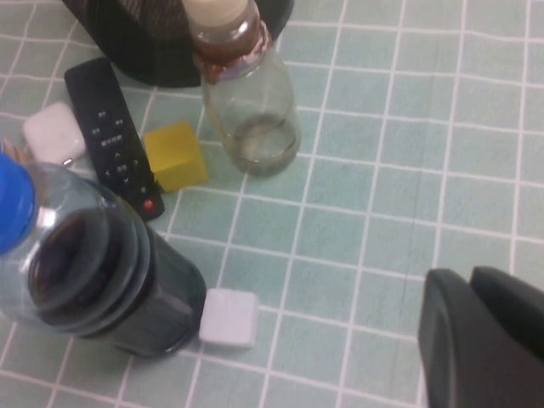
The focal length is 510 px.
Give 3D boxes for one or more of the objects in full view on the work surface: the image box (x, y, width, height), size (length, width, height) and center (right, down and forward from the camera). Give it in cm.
yellow cube: [144, 121, 64, 71], [3.9, 3.8, 3.6], [-7.1, -3.5, 39.7] cm

